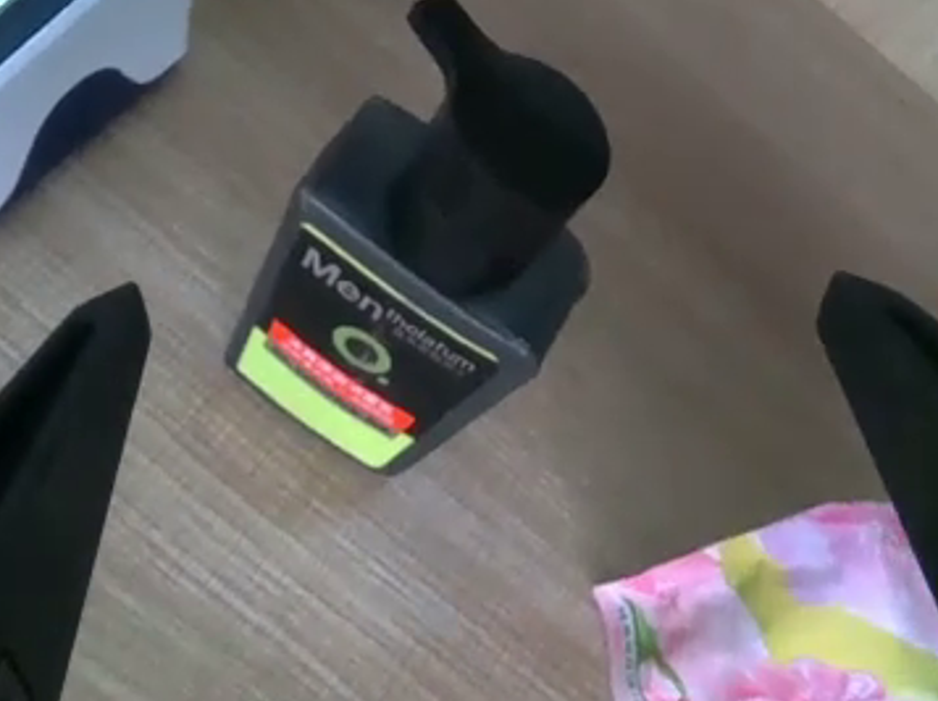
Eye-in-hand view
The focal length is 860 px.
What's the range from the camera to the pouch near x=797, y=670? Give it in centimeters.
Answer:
The pouch near x=797, y=670 sits about 18.3 centimeters away.
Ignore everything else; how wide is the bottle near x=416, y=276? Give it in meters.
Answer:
0.061 meters or so.
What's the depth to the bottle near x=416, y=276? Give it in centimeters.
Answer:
Its depth is about 17.0 centimeters.
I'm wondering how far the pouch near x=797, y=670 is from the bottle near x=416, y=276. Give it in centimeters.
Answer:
Roughly 11.8 centimeters.
